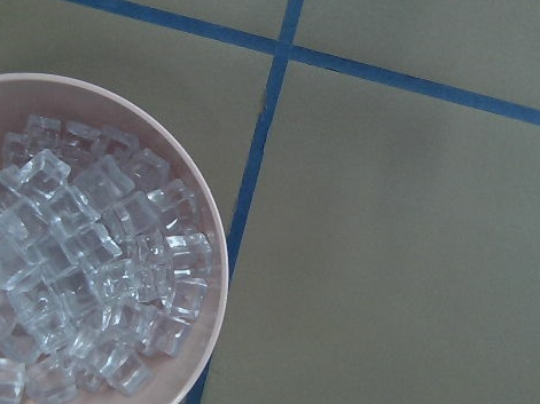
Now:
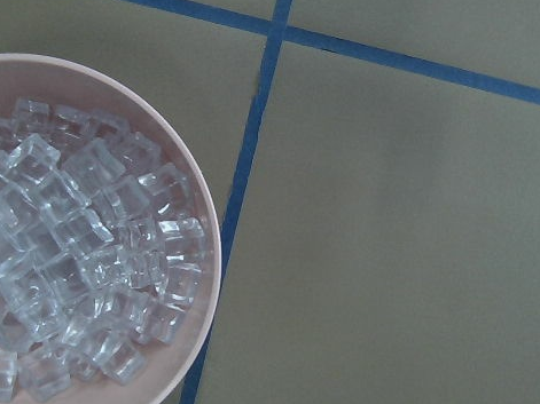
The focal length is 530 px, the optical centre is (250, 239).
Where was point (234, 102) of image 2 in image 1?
[240, 119]
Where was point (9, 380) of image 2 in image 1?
[17, 391]
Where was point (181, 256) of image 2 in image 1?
[188, 271]
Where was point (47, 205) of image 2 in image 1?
[58, 219]
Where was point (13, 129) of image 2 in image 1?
[25, 145]
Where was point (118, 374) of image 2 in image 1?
[124, 386]
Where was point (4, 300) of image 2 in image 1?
[13, 311]
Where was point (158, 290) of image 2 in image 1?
[165, 303]
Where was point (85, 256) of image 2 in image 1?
[94, 270]
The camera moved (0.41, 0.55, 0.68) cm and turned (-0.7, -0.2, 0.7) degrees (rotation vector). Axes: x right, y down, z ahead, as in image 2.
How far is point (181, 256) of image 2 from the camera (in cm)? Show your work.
Same point in image 1: (188, 271)
Lens distortion: small
With the camera's turn undone = (188, 271) rotated by (0.7, 0.2, -0.7) degrees = (190, 265)
Shift in x = 190 − 181 = 9 px, too small to triangulate
Depth ≈ 31.0 cm
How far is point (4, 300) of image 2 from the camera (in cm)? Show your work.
Same point in image 1: (13, 311)
Lens distortion: small
With the camera's turn undone = (13, 311) rotated by (0.7, 0.2, -0.7) degrees = (16, 307)
Shift in x = 16 − 4 = 12 px
Pixels from centre = 16 − 250 = -234 px
Depth = (focal length × move right − pixels from centre × move ahead) / shift = (530 × 0.41 − (-234) × 0.68) / 12 = (217.3 − (-159.12)) / 12 = 376.42 / 12 = 31.4 cm
